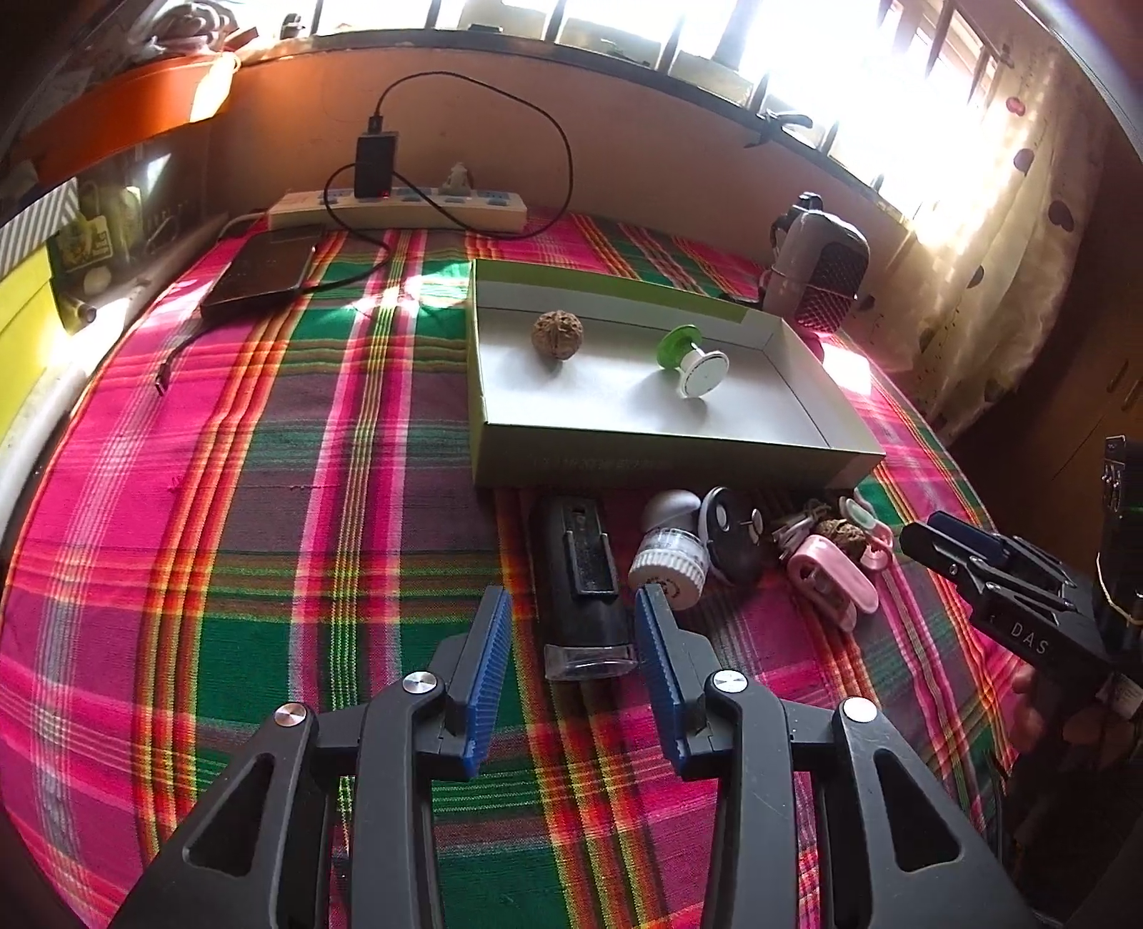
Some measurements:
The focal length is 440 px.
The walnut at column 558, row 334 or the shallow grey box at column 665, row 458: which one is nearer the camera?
the shallow grey box

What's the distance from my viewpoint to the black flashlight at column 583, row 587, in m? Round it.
0.13 m

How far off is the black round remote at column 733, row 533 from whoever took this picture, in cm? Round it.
17 cm

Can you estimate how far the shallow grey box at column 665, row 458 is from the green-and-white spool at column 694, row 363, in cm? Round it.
9 cm

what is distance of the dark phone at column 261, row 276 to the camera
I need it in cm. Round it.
22 cm

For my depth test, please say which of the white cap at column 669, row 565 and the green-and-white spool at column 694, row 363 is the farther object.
the green-and-white spool

